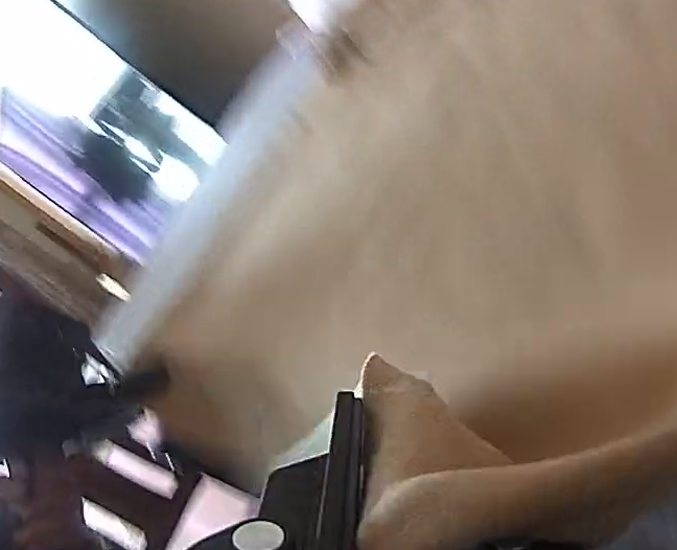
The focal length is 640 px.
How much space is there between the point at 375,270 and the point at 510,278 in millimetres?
87

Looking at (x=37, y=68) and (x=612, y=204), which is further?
(x=37, y=68)

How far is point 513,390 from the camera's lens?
15.2 cm

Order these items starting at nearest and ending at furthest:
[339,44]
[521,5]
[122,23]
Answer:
[521,5] < [339,44] < [122,23]

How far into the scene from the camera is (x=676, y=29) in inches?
6.62

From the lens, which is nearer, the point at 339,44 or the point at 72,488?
the point at 72,488

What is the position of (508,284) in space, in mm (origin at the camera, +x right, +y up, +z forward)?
(47, -3, 176)

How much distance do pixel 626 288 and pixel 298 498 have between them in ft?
0.289

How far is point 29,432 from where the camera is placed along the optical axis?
38.2 cm

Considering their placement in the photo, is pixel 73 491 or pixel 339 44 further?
pixel 339 44

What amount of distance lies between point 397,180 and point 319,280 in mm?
58

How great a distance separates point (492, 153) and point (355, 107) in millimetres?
202

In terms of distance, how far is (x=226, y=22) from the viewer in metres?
1.101

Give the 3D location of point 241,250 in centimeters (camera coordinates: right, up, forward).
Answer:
(-6.4, 1.6, 42.1)

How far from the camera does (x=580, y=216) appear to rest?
0.164 m

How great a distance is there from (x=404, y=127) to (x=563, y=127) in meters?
0.131

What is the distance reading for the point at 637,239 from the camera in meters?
0.141

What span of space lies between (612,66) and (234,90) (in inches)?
45.74

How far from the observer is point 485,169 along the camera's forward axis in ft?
0.731

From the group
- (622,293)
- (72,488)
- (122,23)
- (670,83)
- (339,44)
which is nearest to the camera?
(622,293)

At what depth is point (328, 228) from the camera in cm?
32.4

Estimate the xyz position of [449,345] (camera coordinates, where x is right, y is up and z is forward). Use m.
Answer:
(0.032, -0.021, 0.185)

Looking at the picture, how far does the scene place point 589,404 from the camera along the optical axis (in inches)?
5.08
